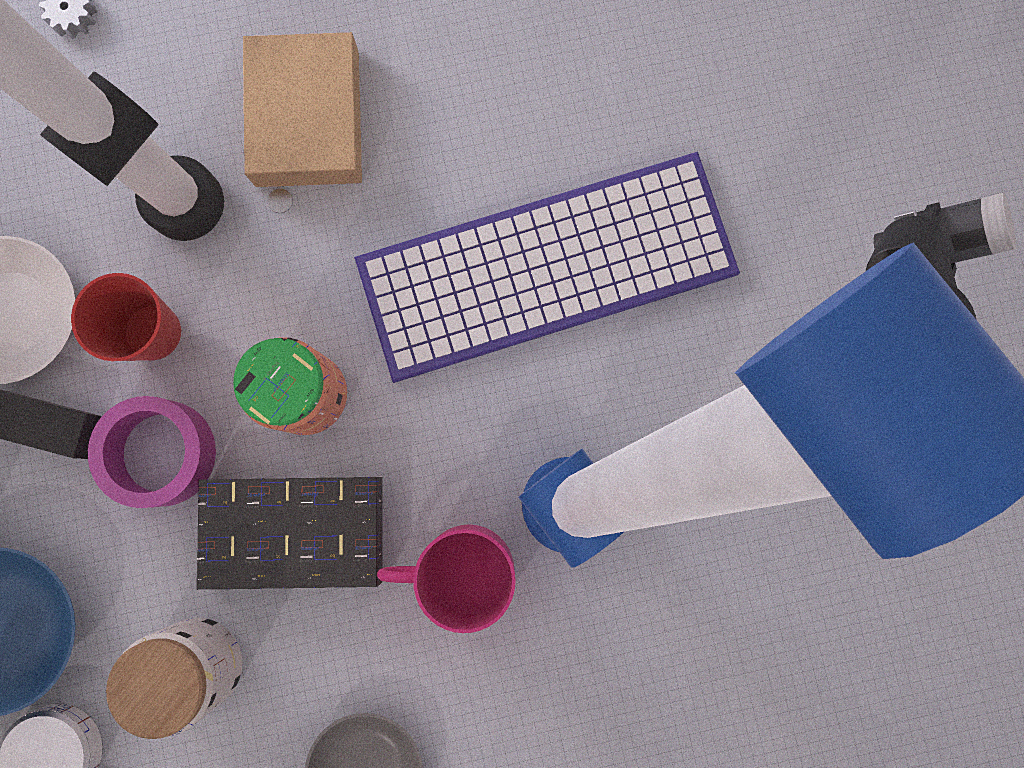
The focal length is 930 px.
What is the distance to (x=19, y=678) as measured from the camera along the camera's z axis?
877 millimetres

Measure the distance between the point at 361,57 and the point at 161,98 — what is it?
0.678 ft

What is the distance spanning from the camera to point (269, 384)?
0.80 m

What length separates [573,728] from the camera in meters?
0.89

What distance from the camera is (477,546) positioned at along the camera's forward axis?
90.0 centimetres

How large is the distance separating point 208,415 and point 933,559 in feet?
2.36

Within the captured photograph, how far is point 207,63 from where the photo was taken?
95.2 centimetres

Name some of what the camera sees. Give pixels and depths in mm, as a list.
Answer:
- mug [461,578]: 897 mm

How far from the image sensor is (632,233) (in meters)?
0.92

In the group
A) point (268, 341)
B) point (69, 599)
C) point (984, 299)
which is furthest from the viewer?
point (984, 299)

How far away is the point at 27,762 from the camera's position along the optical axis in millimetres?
847

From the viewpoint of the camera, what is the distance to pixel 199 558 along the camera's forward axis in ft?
2.83

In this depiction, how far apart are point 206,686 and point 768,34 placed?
2.706 feet

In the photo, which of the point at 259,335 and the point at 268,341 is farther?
the point at 259,335

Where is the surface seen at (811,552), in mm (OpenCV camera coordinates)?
(290, 163, 906)

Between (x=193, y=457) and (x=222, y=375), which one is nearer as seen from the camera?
(x=193, y=457)

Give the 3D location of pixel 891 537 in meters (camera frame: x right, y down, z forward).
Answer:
(0.116, 0.047, 0.286)

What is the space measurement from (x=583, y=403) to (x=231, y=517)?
1.151 feet
